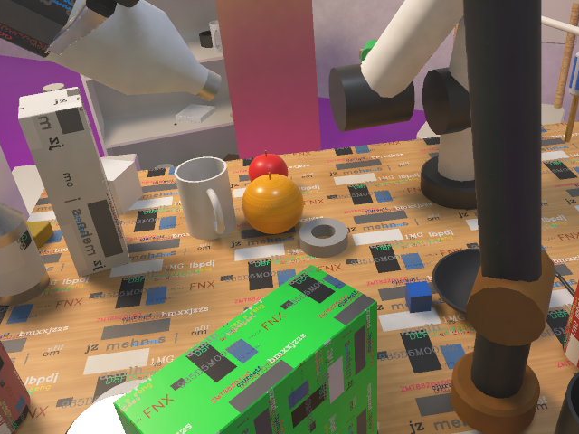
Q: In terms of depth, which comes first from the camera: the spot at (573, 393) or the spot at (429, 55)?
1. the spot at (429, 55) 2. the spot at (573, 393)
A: 2
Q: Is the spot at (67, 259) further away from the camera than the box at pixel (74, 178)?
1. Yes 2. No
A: 1
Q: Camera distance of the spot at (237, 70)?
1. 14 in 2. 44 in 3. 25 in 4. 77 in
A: 4
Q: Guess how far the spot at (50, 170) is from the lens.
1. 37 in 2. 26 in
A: 2
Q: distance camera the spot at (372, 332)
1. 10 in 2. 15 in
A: 2
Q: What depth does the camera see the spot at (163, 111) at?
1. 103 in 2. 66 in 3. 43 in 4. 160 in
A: 1
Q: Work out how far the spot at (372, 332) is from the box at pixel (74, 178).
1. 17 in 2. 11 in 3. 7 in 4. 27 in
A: 1
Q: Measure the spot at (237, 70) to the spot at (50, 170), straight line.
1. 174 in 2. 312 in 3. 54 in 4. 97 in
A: 3
